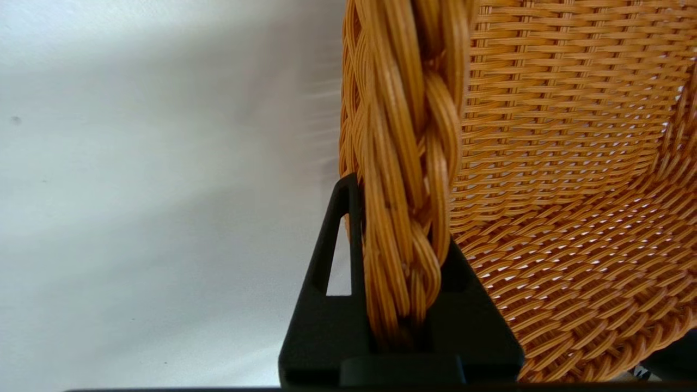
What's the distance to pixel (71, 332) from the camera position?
6.0 inches
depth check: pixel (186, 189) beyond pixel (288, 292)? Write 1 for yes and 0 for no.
0
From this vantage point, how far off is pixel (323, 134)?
6.6 inches
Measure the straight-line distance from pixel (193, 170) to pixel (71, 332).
3.5 inches
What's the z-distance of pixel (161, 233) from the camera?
6.0 inches
